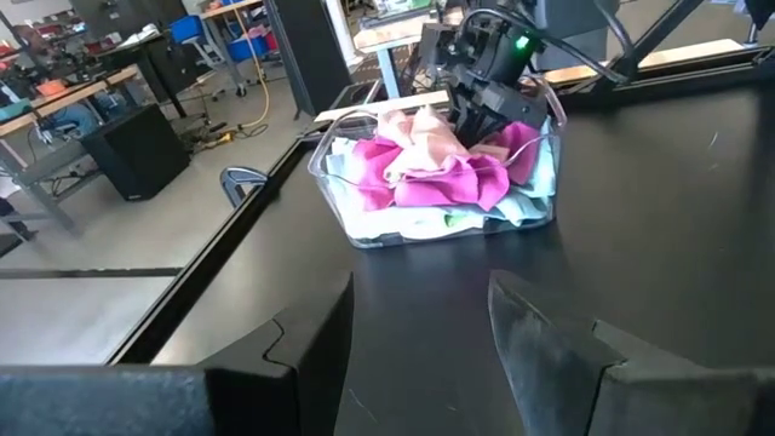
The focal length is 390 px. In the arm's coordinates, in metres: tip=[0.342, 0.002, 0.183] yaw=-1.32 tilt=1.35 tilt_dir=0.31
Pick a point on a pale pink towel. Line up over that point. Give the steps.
Pale pink towel: at (419, 143)
Where the gripper would land: below the image
Offset right in the image ≈ -0.003 m
Offset up in the image ≈ 0.272 m
Image right, in the arm's axes = (cos(yaw), sin(yaw)) = (cos(-1.32), sin(-1.32)) = (0.248, -0.969)
Image up, in the arm's axes = (-sin(yaw), cos(yaw)) = (0.969, 0.248)
Move = offset right · image right + offset up · image up = -0.003 · (0.248, -0.969) + 0.272 · (0.969, 0.248) = (0.263, 0.070) m
Target = tip + move = (0.342, 0.002) + (0.263, 0.070) = (0.605, 0.072) m
Distance to move = √(0.263² + 0.070²) = 0.272 m
Lined up already (within 0.02 m)? 0.272 ≥ 0.02, so no
